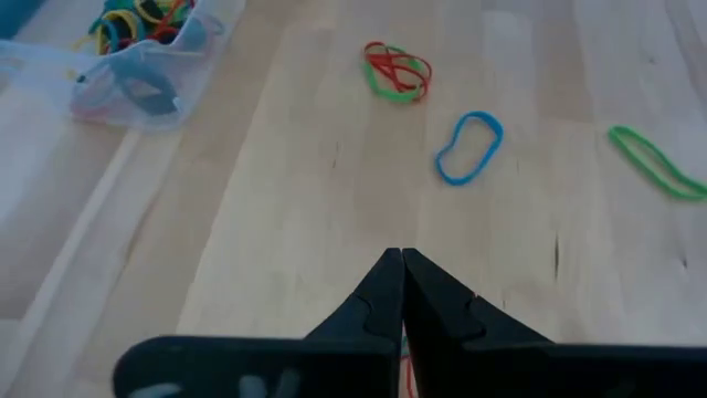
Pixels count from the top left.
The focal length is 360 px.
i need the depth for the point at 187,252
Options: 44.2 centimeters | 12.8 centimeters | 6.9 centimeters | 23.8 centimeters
23.8 centimeters
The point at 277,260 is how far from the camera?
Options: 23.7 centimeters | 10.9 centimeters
23.7 centimeters
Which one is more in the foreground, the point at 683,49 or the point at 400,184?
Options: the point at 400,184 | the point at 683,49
the point at 400,184
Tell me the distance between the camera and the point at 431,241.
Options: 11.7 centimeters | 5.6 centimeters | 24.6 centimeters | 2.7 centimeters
24.6 centimeters
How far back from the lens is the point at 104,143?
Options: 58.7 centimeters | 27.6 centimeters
27.6 centimeters
